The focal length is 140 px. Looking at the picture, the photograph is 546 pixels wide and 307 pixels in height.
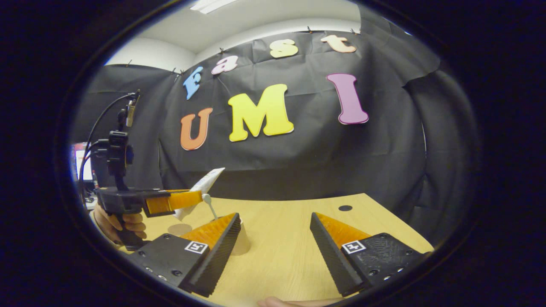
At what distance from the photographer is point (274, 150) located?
635 mm

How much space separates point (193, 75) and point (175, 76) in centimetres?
41.3

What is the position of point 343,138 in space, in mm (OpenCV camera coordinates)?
(297, -92, 528)

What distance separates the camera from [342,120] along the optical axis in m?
0.515

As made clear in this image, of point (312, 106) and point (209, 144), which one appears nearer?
point (312, 106)

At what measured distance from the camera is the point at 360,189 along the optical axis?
51.9cm

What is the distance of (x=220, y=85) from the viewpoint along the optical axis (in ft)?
2.539

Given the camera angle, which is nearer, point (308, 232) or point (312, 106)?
point (308, 232)

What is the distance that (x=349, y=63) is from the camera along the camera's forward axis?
0.488 m

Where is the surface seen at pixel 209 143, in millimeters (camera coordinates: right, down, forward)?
(-395, -92, 764)

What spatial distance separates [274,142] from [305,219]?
1.336 ft

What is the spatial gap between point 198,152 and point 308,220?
30.18 inches

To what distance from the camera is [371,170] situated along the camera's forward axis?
49.5cm

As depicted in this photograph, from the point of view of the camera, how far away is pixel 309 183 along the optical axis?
591 mm

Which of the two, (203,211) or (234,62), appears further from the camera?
(234,62)

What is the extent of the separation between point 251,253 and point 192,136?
0.879 m

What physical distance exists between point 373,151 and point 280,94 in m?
0.544

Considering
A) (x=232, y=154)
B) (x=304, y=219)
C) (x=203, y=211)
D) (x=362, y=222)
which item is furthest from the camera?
(x=232, y=154)

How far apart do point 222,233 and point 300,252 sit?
0.808 ft

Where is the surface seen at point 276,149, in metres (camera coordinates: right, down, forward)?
(0.009, -0.038, 0.632)

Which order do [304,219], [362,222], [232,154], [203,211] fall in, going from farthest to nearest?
[232,154] → [203,211] → [304,219] → [362,222]

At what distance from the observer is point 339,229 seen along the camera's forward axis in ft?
0.319

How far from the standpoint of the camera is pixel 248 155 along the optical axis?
26.65 inches
